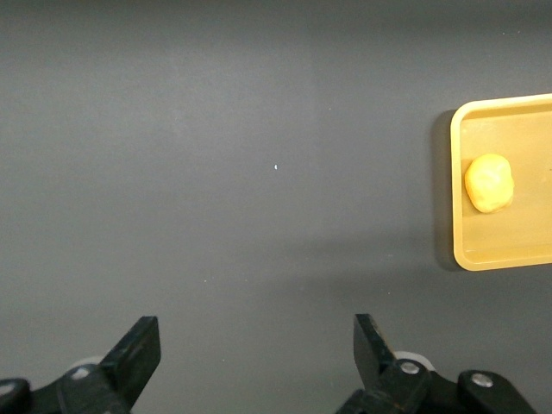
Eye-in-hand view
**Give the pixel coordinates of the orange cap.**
not in view

**Estimate how far the point at (91, 171) lies from the point at (256, 146) in the physical scene. [centimetres]**
about 26.4 centimeters

**At which pixel can you see the tray, and how far away, in centimetres?**
(460, 185), 51.1 centimeters

**Depth reading at the potato, in centimetres?**
about 48.5 centimeters

